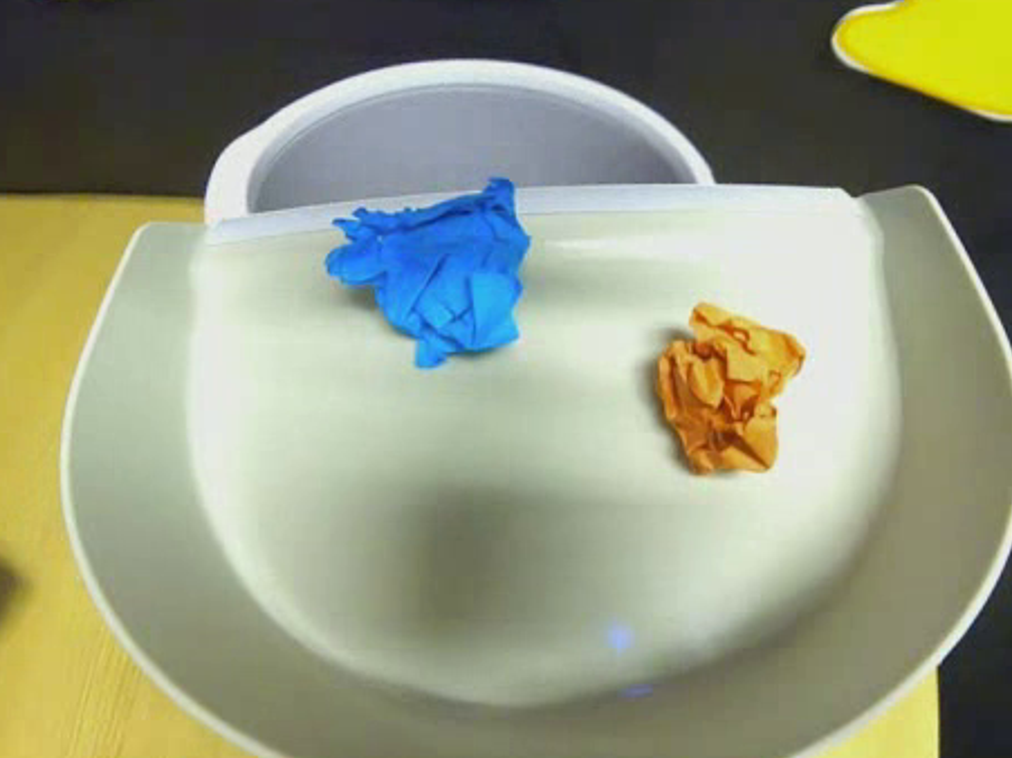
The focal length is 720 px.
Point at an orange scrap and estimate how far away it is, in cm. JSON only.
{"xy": [719, 373], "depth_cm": 16.1}
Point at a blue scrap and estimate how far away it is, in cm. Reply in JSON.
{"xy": [440, 254], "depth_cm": 16.8}
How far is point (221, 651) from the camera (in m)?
0.13
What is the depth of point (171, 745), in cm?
35.8
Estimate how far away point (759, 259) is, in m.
0.17
